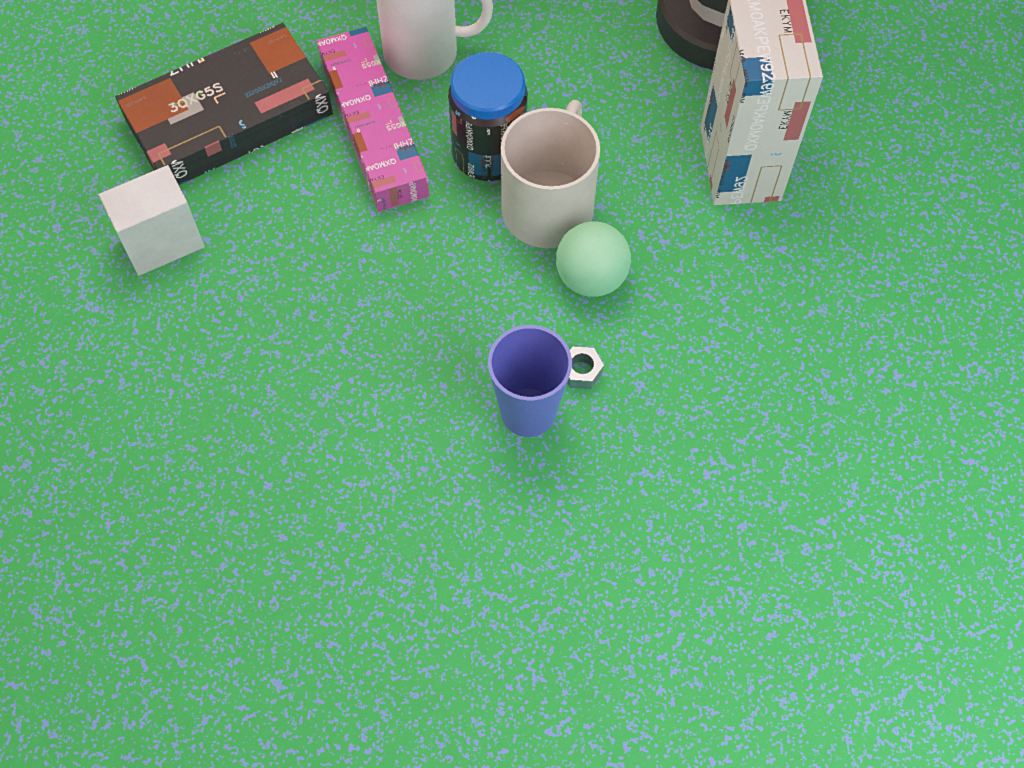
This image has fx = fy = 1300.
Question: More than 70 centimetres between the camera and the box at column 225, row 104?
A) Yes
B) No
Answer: A

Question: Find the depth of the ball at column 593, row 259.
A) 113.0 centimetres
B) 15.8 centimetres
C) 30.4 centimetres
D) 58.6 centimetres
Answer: A

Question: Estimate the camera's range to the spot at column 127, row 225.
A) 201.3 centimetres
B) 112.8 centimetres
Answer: B

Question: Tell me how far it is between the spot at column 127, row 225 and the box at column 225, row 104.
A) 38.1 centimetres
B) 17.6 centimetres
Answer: B

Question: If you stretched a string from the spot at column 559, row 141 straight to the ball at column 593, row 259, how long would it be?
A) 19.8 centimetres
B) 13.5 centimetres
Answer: B

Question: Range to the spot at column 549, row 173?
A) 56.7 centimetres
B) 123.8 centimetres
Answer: B

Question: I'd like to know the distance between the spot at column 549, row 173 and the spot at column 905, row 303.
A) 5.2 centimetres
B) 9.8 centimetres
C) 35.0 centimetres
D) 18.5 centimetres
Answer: C

